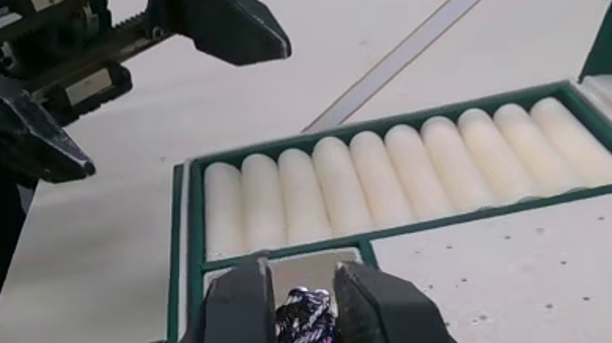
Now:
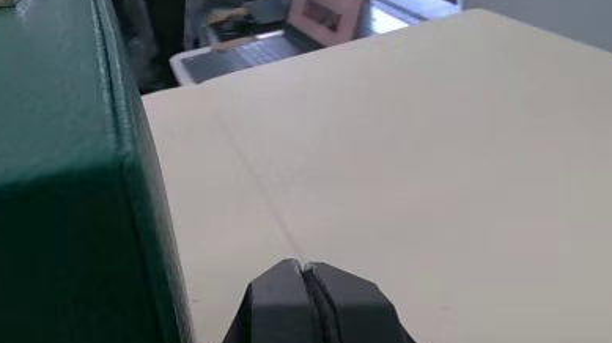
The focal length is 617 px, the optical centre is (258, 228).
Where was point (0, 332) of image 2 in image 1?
on the gripper
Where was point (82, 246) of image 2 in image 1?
moved
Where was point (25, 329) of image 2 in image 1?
on the gripper
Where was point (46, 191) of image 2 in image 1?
moved
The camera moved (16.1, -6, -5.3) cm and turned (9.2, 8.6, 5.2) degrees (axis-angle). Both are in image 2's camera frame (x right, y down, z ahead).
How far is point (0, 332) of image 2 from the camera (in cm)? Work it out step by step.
In image 1: it moves with the camera, so can't triangulate
Depth ≈ 6.9 cm
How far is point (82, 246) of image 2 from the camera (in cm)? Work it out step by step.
In image 1: it moved, so can't triangulate
Depth ≈ 6.6 cm
